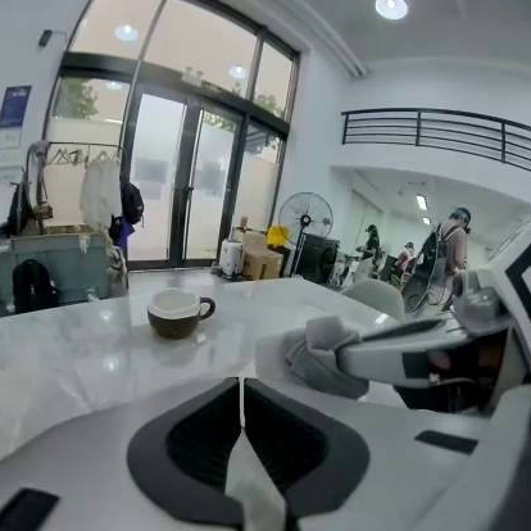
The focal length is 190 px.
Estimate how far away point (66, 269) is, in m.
1.415
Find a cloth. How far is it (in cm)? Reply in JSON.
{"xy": [312, 346], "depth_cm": 16.7}
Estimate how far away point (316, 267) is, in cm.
326.0
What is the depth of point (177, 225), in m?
2.553
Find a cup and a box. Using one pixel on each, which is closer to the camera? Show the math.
Cup: at (167, 317), depth: about 30.6 cm
Box: at (263, 264), depth: about 266.2 cm
Depths: 30.6 < 266.2
Closer: cup
